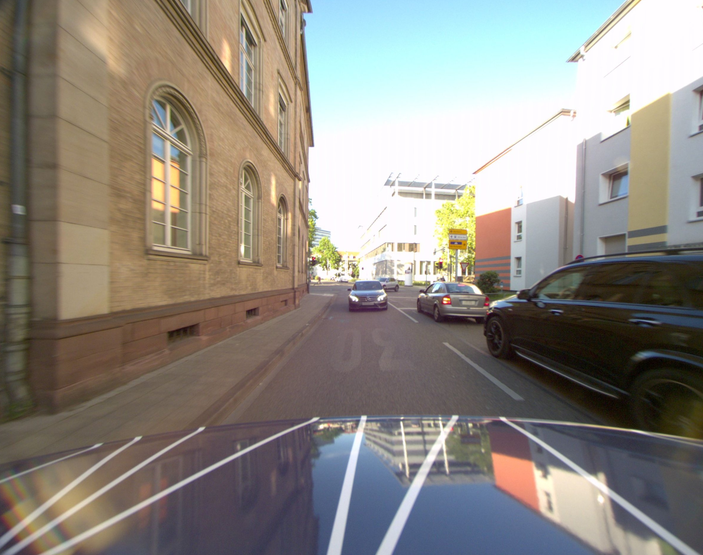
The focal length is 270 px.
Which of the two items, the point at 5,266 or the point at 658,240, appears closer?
the point at 5,266

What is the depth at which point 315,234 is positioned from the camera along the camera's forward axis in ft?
140

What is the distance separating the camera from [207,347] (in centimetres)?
554

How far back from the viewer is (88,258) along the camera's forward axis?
3.30 metres

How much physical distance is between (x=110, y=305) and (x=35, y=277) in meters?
0.85

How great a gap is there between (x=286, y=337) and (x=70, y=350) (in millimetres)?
4491

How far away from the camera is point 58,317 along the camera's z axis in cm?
299

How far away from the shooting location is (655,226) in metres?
9.12

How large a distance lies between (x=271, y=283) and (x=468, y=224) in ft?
124

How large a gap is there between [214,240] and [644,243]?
14220 mm

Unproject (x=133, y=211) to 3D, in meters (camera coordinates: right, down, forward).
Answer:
(-3.08, -0.93, 4.01)

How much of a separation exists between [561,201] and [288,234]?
1724cm

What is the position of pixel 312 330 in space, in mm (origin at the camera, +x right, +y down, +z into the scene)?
(-1253, 1740, 8849)

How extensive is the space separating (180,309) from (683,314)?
6521mm

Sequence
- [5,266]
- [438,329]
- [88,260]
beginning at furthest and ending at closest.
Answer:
[438,329]
[88,260]
[5,266]

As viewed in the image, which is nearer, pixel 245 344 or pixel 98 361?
pixel 98 361

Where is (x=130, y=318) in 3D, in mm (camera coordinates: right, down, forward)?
(-3096, 588, 3958)

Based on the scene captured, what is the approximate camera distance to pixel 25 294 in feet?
9.48

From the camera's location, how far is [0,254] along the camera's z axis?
279cm

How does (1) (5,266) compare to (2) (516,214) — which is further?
(2) (516,214)

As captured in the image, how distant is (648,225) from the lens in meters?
9.35

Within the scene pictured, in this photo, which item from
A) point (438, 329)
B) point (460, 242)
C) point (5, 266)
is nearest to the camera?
point (5, 266)

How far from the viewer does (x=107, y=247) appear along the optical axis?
3.63 metres
